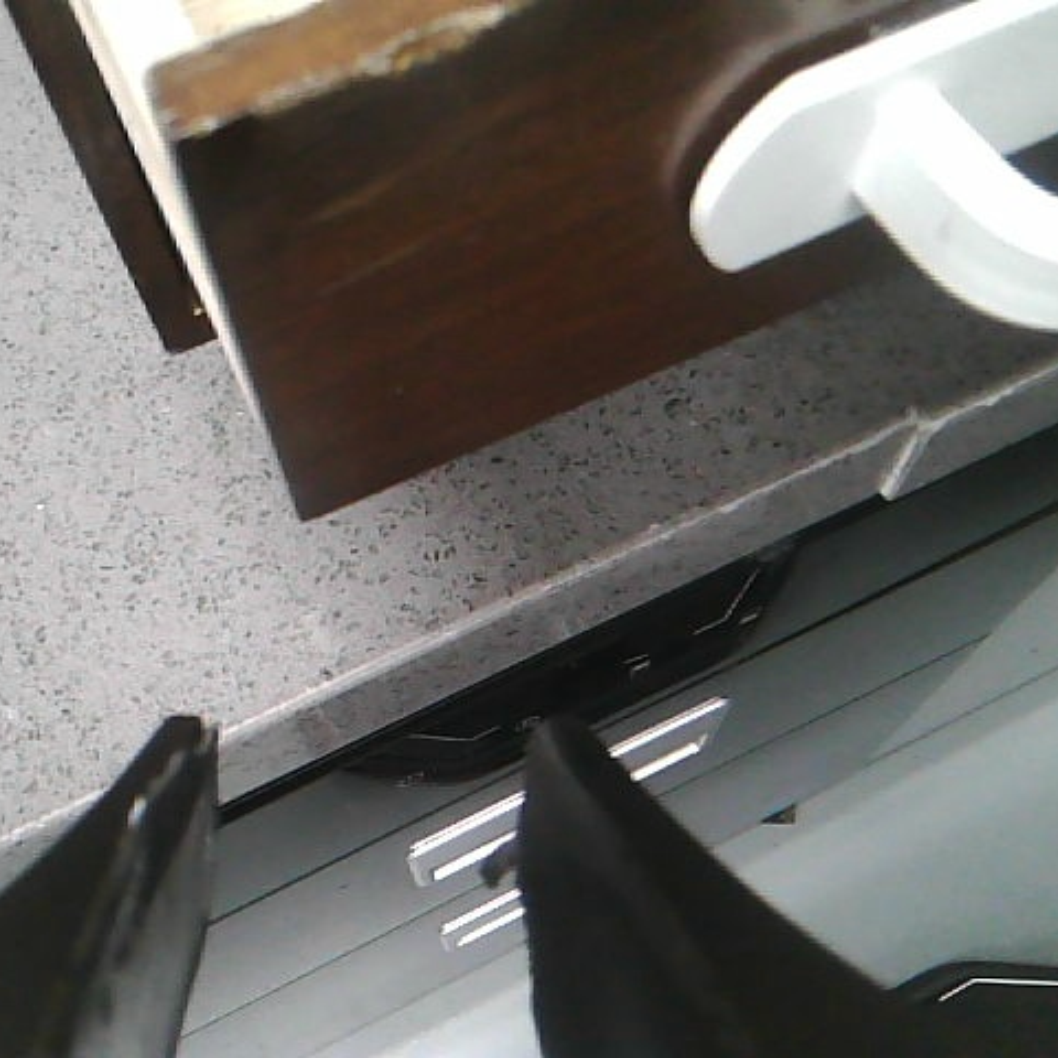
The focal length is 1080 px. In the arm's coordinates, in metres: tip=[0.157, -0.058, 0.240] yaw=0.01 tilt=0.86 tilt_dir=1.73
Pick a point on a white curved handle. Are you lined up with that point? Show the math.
White curved handle: pixel (900, 157)
Where the gripper would land if lowered straight down: (444, 931)
Gap right in the picture ≈ 0.059 m
Gap up in the picture ≈ 0.060 m
Picture right, in the arm's axes = (cos(yaw), sin(yaw)) = (cos(0.01), sin(0.01)) = (1.000, 0.010)
Picture up, in the arm's axes = (-sin(yaw), cos(yaw)) = (-0.010, 1.000)
Move = gap right × picture right + gap up × picture up = 0.059 × (1.000, 0.010) + 0.060 × (-0.010, 1.000) = (0.058, 0.061) m
Target = tip + move = (0.157, -0.058) + (0.058, 0.061) = (0.215, 0.003) m
Distance to move = √(0.058² + 0.061²) = 0.084 m
Lined up (within 0.02 m)? 0.084 ≥ 0.02, so no
